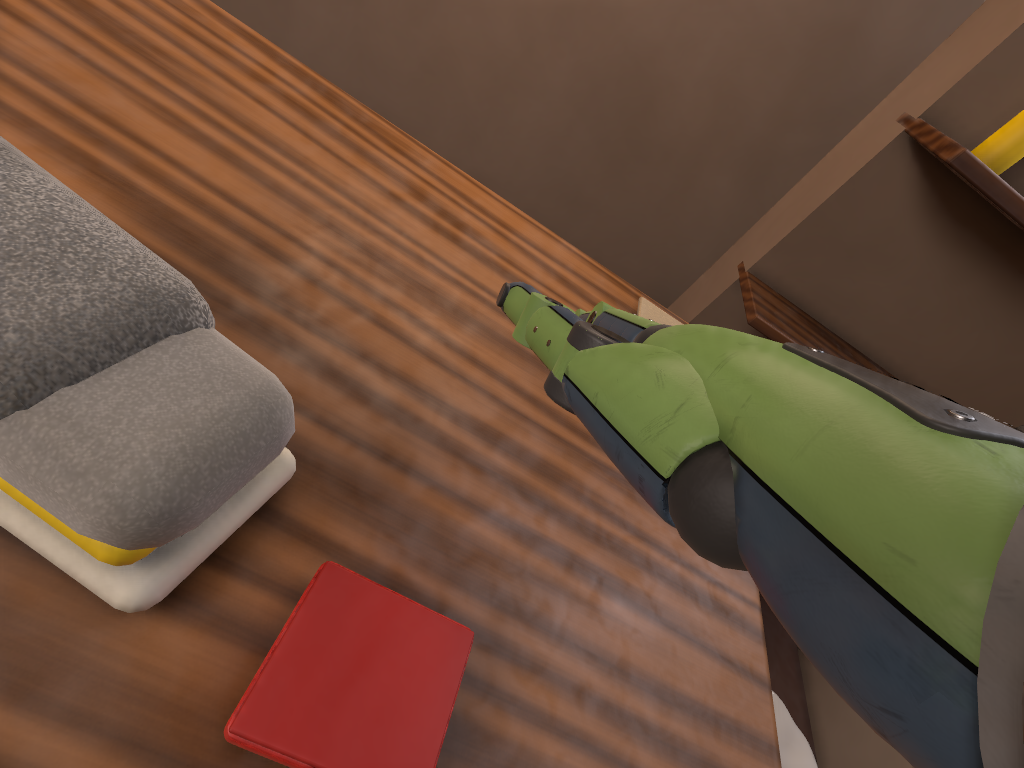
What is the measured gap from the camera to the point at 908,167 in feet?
3.31

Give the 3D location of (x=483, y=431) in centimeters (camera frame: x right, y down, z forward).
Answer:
(-3.4, 5.6, 54.8)

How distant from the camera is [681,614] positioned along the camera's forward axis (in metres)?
0.53

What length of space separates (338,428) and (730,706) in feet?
1.65

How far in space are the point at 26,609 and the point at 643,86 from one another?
1.55 metres

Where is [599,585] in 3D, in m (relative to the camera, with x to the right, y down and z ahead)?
(0.094, 0.218, 0.503)

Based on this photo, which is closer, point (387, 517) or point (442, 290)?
point (387, 517)

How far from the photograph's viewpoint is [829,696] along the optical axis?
146.1cm

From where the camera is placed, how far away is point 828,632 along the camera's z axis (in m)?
0.05

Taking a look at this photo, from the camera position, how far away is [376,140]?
2.639ft

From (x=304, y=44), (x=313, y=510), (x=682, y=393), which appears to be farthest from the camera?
(x=304, y=44)

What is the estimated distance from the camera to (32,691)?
27.4 centimetres

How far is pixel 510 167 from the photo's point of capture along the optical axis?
5.041 feet

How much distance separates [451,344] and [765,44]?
48.11 inches

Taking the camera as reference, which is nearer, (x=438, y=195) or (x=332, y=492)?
(x=332, y=492)

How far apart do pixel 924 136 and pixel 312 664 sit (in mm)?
1286

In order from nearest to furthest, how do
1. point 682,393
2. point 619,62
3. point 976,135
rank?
point 682,393 → point 976,135 → point 619,62

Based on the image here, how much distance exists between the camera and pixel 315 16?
1.39 metres

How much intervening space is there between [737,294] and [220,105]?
122.4cm

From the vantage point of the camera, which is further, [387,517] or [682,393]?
[387,517]

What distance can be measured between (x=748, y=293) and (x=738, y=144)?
487 millimetres

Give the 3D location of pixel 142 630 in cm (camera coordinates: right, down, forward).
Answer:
(-24.7, 16.5, 31.1)

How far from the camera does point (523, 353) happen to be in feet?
2.18
